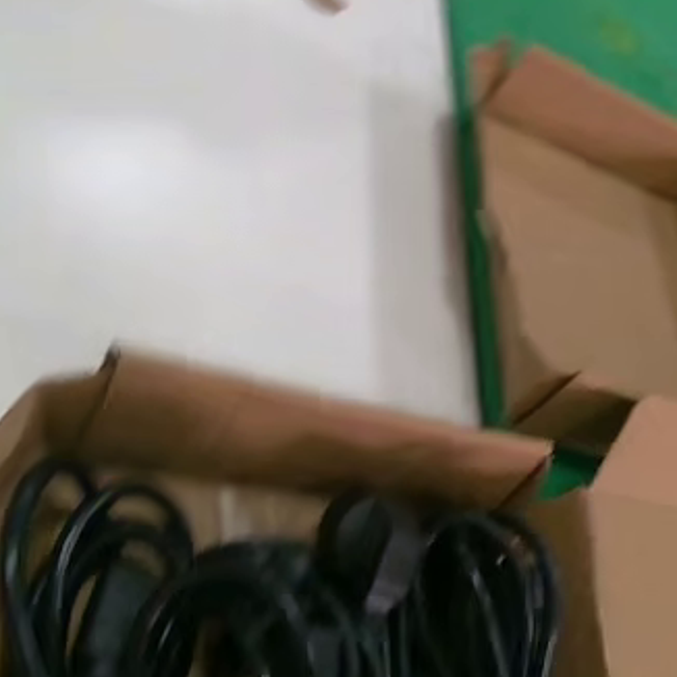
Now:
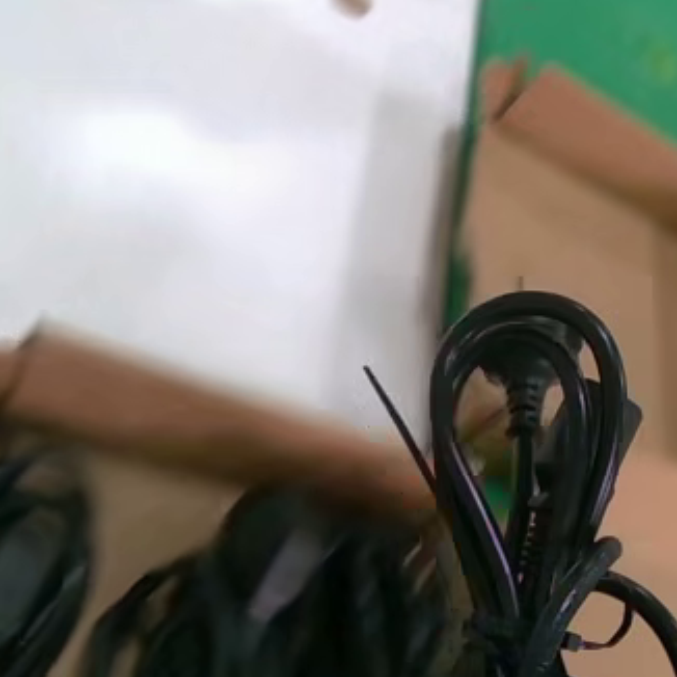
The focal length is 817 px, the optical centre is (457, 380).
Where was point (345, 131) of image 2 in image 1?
[343, 130]
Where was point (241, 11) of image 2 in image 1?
[221, 19]
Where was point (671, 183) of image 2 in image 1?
[658, 148]
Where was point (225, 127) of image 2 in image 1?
[229, 137]
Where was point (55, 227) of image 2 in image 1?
[84, 254]
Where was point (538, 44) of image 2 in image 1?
[504, 27]
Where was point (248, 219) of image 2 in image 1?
[269, 226]
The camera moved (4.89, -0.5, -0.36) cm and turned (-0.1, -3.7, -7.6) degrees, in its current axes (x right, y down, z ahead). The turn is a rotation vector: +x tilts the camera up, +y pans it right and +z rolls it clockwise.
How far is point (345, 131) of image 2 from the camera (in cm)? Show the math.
Match in image 1: (343, 130)
Lens distortion: small
Without the rotation = (343, 130) rotated by (0.1, 3.7, 7.6) degrees = (430, 121)
Parallax in x = 430 − 345 = 85 px
Pixels from centre = 430 − 457 = -27 px
Depth = (focal length × move right − pixels from centre × move ahead) / parallax = (817 × 4.89 − (-27) × (-0.36)) / 85 = (3995.13 − 9.72) / 85 = 3985.41 / 85 = 46.9 cm
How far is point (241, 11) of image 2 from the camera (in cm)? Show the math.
Match in image 1: (221, 19)
Lens distortion: small
Without the rotation = (221, 19) rotated by (0.1, 3.7, 7.6) degrees = (326, -2)
Parallax in x = 326 − 241 = 85 px
Pixels from centre = 326 − 457 = -131 px
Depth = (focal length × move right − pixels from centre × move ahead) / parallax = (817 × 4.89 − (-131) × (-0.36)) / 85 = (3995.13 − 47.16) / 85 = 3947.97 / 85 = 46.4 cm
